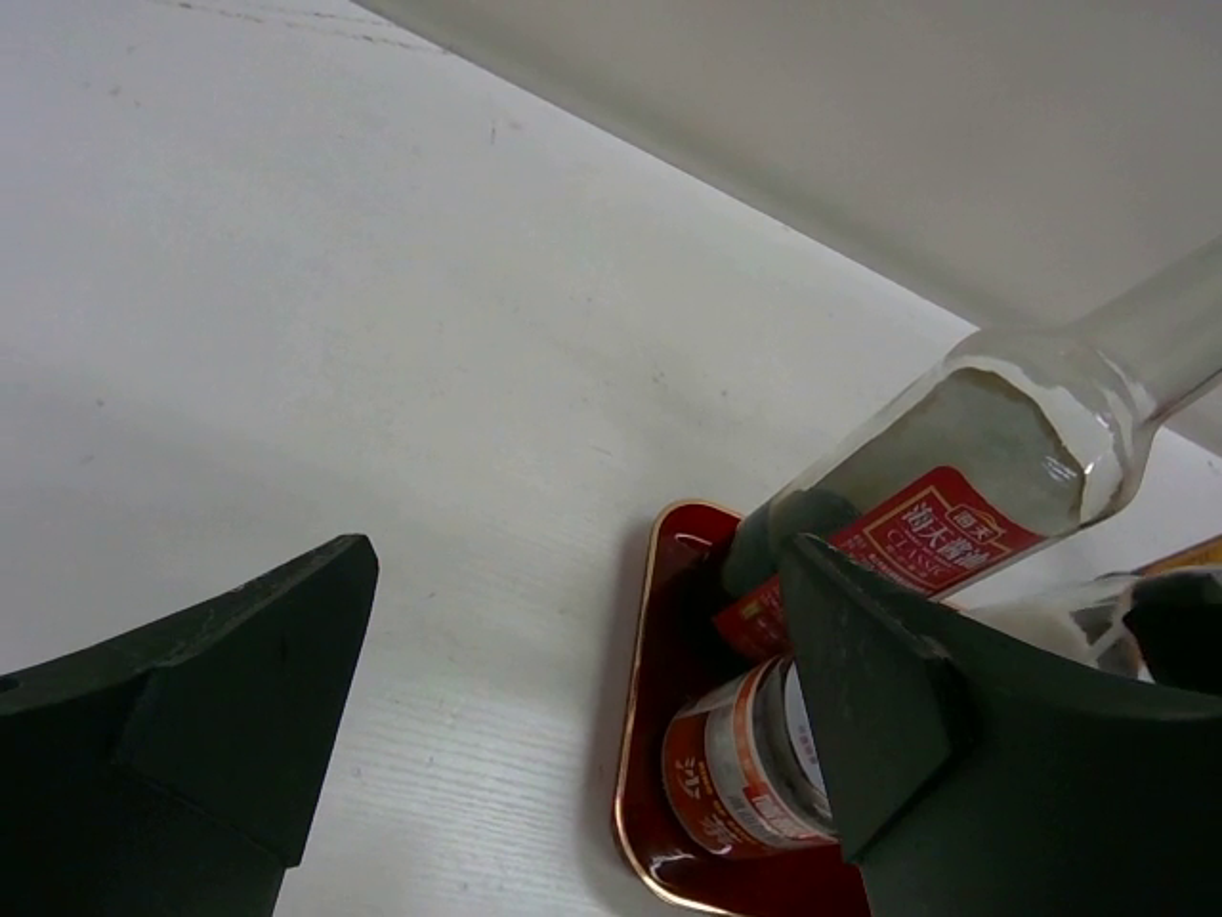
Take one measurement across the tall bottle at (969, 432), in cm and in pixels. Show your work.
Actual span ≈ 5.9 cm
Edge pixels: (938, 367), (1026, 552)
Span in pixels = sqrt((1026 - 938)^2 + (552 - 367)^2) = 205 px
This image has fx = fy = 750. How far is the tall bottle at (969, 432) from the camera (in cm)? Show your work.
Depth = focal length * actual span / span in pixels = 750 * 5.9 / 205 = 21.6 cm
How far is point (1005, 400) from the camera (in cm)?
20.3
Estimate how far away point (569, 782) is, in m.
0.274
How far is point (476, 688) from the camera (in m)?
0.277
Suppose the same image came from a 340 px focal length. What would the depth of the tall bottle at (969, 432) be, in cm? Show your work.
Depth = focal length * actual span / span in pixels = 340 * 5.9 / 205 = 9.8 cm
